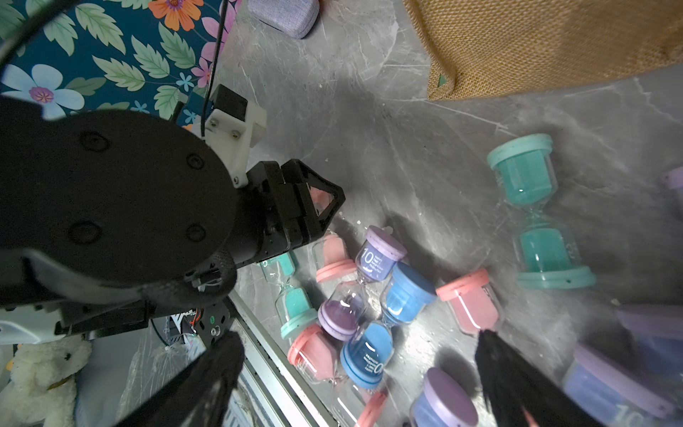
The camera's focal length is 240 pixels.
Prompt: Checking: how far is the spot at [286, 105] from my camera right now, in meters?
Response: 0.363

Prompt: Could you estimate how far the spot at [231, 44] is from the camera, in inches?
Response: 18.4

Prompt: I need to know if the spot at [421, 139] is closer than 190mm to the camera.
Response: No

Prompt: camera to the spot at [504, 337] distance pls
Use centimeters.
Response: 19.4

